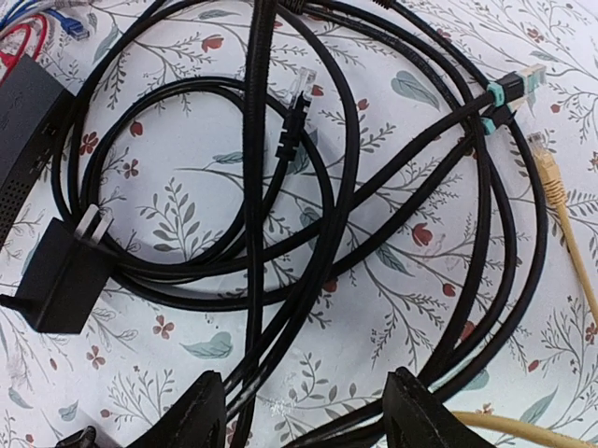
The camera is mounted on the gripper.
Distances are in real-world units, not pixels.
Euclidean distance the spot at [274, 58] to the spot at [462, 189] = 5.2 in.
Euclidean distance the spot at [185, 358] to the spot at [218, 385] = 2.9 in.
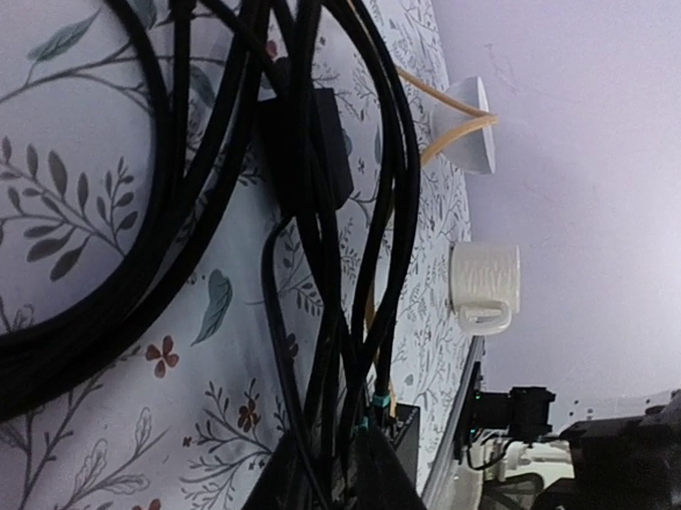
Euclidean distance the spot at [137, 352] to the spot at [104, 115] = 2.7 in.
Euclidean distance the spot at [240, 94] to the spot at [190, 313] = 3.3 in.
